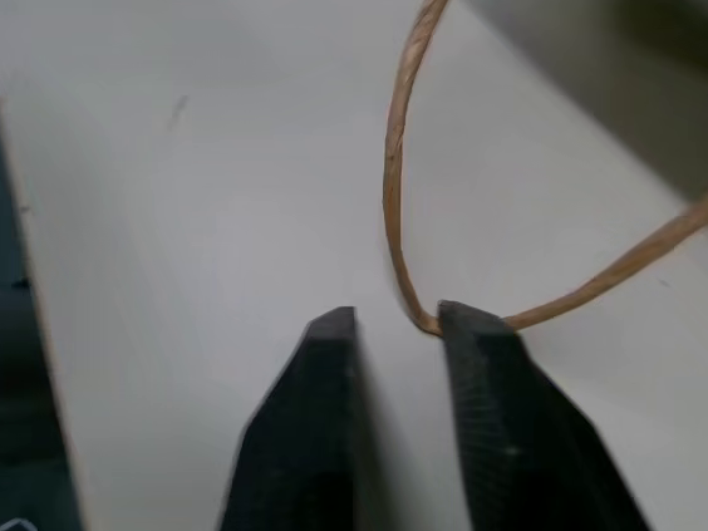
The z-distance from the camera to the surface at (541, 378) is 7.1 centimeters.
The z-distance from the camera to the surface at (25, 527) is 77.1 centimeters.
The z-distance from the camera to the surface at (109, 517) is 8.7 centimeters.
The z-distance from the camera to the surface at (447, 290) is 10.7 centimeters.
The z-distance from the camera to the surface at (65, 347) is 10.3 centimeters.
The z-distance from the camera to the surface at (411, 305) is 10.0 centimeters.
